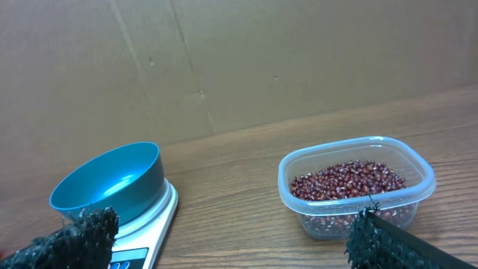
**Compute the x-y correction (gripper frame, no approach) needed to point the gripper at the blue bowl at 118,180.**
The sideways and vertical offset from the gripper's axis to the blue bowl at 118,180 is 22.2 cm left and 19.4 cm down.

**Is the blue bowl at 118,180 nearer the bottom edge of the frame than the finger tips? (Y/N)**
N.

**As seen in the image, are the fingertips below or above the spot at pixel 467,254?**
The fingertips appear above the spot at pixel 467,254 in the image.

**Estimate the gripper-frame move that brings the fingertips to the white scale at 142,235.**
Go 13.8 cm left, 20.7 cm down and 18.3 cm forward.

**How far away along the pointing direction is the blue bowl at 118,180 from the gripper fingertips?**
Close to 29.7 cm.

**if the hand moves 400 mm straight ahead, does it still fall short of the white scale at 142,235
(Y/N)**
N

